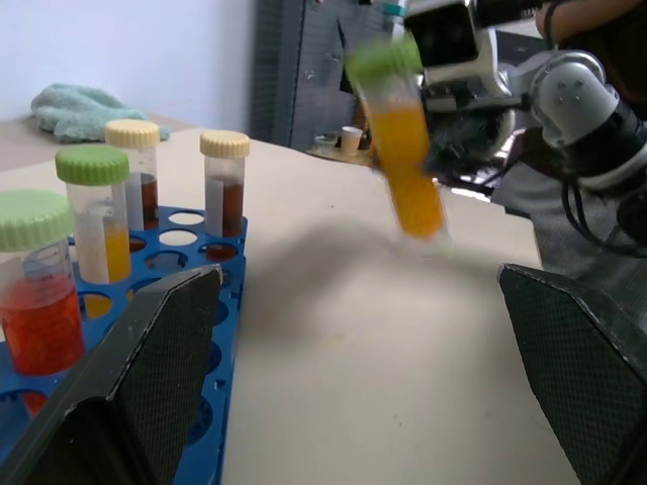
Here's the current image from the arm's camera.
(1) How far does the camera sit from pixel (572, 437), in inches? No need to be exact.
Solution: 3in
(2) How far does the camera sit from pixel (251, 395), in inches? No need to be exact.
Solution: 9in
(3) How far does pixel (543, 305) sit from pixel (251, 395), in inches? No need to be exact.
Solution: 7in
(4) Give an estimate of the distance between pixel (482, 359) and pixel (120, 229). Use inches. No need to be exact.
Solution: 10in
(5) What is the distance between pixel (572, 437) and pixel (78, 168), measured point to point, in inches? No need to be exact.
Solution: 9in
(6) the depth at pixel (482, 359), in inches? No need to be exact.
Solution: 11in
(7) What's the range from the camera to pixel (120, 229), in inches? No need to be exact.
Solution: 9in
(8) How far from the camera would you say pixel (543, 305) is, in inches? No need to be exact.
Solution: 3in
